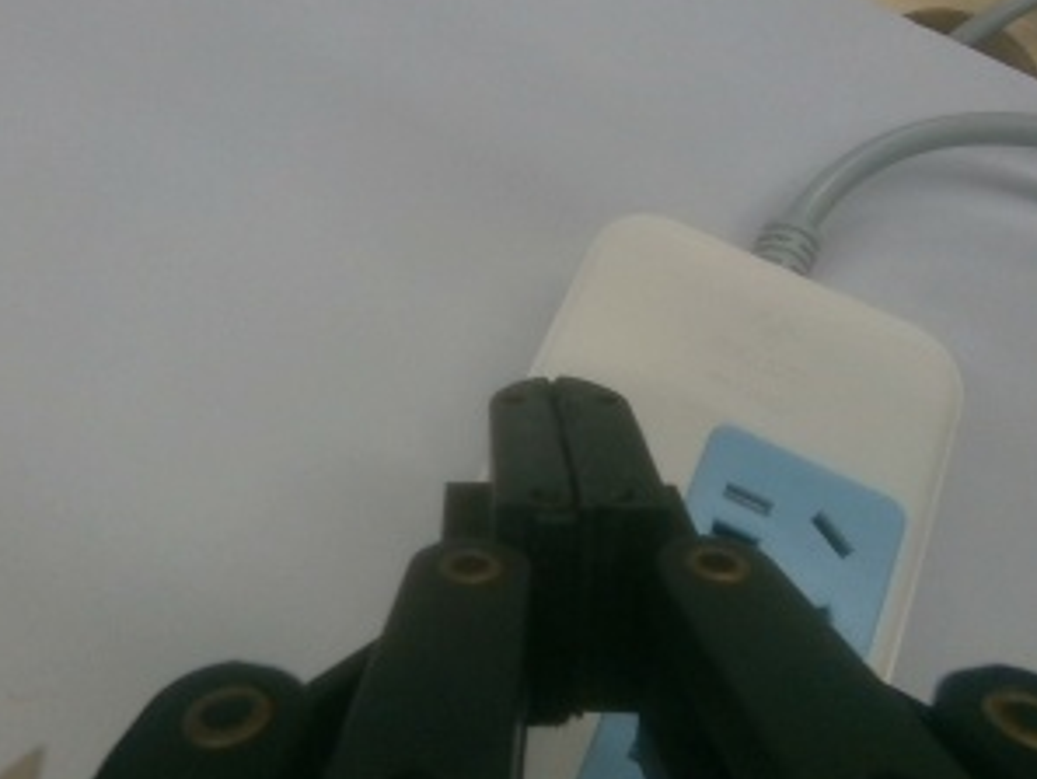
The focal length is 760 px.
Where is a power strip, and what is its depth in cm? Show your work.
Pixel: (797, 396)
Edges: (591, 253), (931, 527)
Span in the image = sqrt((931 - 591)^2 + (527 - 253)^2) = 437 px
True span: about 7.4 cm
Distance = focal length * true span / span in the image = 760 * 7.4 / 437 = 12.9 cm
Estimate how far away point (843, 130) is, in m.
0.188
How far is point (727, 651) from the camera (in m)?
0.061
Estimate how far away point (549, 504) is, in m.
0.081
